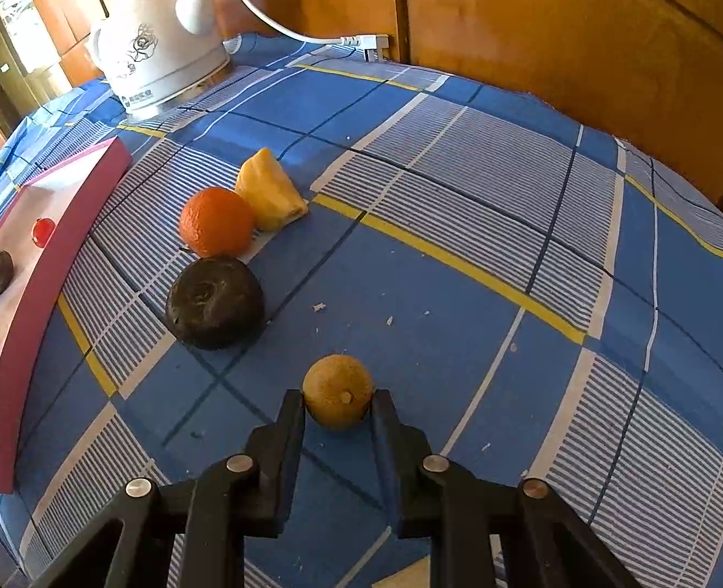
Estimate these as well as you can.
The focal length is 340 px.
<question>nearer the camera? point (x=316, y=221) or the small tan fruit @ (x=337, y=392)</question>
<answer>The small tan fruit @ (x=337, y=392).</answer>
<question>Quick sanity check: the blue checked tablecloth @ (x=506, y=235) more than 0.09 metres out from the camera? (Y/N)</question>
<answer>Y.</answer>
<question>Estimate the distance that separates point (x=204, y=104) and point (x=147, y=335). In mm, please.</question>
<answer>257 millimetres.</answer>
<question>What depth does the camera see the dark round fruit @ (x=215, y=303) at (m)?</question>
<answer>0.131 metres.</answer>
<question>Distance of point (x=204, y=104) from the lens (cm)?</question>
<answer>27.6 centimetres.</answer>
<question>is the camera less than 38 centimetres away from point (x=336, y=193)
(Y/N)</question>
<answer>Y.</answer>
